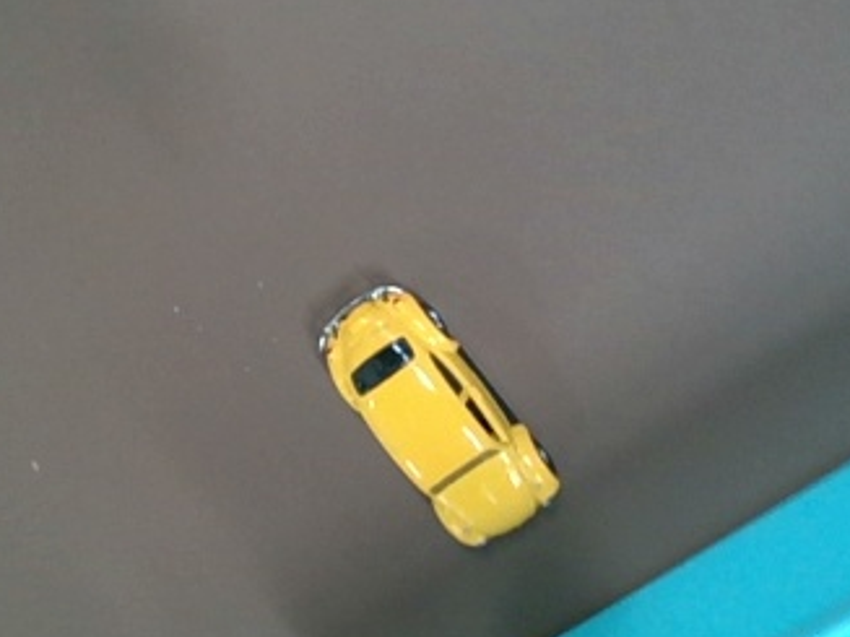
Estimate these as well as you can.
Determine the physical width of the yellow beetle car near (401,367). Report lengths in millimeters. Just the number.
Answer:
46
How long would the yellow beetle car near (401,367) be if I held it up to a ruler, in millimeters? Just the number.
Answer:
106
